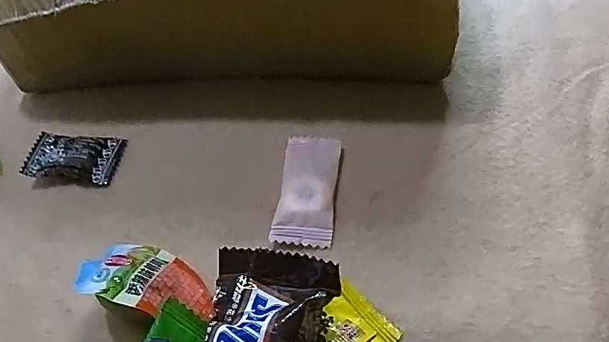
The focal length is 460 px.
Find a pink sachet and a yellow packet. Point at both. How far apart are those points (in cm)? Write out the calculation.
Pink sachet: pixel (307, 200), depth ≈ 16.7 cm
Yellow packet: pixel (359, 326), depth ≈ 13.2 cm
Difference across the image ≈ 4.2 cm
Depth difference = 16.7 − 13.2 = 3.5 cm
Straight-line distance = √(difference across the image² + depth difference²) = √(4.2² + 3.5²) = 5.5 cm
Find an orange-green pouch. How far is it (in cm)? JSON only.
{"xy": [144, 282], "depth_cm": 14.4}
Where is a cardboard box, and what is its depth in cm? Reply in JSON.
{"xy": [241, 22], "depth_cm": 17.9}
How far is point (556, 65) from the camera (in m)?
0.179
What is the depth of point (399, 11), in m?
0.156
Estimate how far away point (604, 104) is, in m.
0.161
